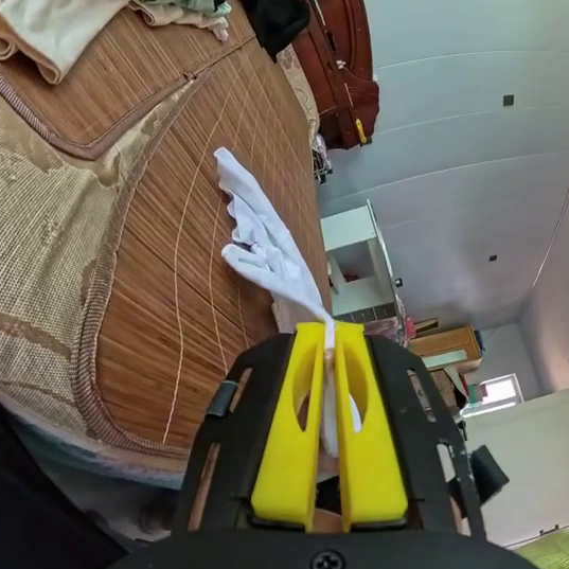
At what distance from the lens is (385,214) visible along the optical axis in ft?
10.591

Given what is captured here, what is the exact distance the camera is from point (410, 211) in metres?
3.173

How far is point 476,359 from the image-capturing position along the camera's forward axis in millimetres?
4239

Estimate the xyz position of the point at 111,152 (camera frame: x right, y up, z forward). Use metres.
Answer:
(-0.183, 0.144, 0.281)

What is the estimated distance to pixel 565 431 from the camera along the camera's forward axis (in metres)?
1.404

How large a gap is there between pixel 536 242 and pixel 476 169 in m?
1.750

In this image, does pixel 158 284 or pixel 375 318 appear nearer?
pixel 158 284

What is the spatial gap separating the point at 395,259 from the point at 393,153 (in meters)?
1.497

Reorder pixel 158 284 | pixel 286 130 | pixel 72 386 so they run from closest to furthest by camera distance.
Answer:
pixel 72 386 < pixel 158 284 < pixel 286 130

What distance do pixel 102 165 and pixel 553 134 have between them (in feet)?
12.269

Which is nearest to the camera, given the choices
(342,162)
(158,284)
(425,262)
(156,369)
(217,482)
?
(217,482)

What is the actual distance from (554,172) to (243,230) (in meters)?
3.831

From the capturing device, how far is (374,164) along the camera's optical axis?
2.766m

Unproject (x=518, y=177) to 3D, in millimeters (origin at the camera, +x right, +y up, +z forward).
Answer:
(2511, 1308, 2614)

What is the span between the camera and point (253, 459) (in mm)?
66

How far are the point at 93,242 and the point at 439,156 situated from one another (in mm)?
3161

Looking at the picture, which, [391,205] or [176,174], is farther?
[391,205]

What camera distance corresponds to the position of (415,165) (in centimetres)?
272.5

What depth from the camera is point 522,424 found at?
5.237ft

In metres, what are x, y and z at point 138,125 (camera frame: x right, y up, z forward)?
(-0.187, 0.205, 0.339)

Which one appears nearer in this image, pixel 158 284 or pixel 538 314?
pixel 158 284

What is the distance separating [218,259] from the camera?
1.454ft

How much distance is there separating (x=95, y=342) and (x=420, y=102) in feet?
9.586
